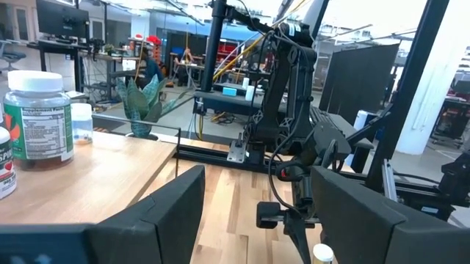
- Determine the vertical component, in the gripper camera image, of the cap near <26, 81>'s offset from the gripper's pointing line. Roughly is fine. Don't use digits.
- two centimetres up
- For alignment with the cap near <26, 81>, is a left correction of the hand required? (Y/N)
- Y
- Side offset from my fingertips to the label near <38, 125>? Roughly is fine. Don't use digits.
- twenty-four centimetres left
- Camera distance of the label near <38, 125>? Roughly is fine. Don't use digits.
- twenty-seven centimetres
